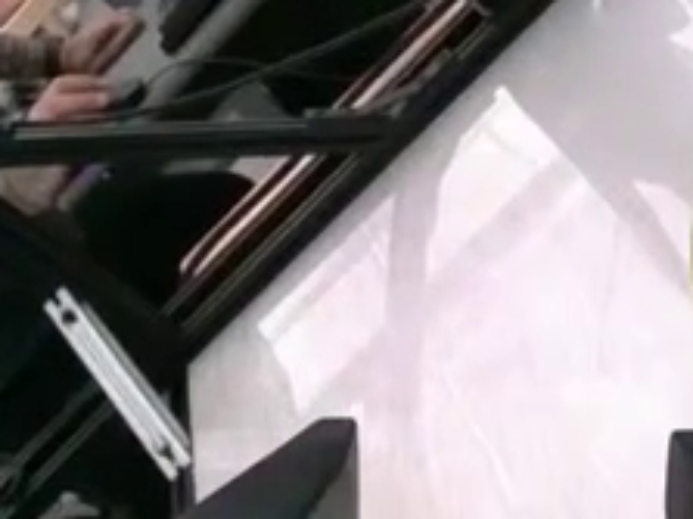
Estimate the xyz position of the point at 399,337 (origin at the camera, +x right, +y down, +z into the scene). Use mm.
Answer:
(32, 46, 596)

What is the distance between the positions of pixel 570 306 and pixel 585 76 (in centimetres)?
20.1

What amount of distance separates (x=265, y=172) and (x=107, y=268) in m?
0.200

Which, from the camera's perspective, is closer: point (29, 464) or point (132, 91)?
point (29, 464)

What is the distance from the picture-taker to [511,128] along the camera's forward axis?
655 mm

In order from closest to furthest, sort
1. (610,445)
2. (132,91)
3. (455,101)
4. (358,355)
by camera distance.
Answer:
1. (610,445)
2. (358,355)
3. (455,101)
4. (132,91)

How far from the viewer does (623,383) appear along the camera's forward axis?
16.63 inches

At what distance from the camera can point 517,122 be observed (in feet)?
2.158

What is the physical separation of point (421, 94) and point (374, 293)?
184 millimetres

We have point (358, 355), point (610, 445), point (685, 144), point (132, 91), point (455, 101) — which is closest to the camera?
point (610, 445)

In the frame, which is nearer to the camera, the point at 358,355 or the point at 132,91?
the point at 358,355

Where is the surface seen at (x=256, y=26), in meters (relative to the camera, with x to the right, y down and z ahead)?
(-0.104, -0.274, 1.214)

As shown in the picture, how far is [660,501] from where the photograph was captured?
366 millimetres

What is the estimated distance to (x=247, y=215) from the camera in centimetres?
88.6

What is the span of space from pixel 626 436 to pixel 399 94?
1.380ft

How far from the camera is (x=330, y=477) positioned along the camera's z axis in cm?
9.0

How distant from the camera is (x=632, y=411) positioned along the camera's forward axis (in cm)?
40.8

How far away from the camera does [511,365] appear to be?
0.492 meters

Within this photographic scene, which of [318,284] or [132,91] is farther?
[132,91]

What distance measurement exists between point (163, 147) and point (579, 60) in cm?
29.4

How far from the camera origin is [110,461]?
0.828 m

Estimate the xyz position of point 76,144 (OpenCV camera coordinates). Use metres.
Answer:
(-0.186, -0.079, 0.715)

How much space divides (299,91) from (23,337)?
60.6cm
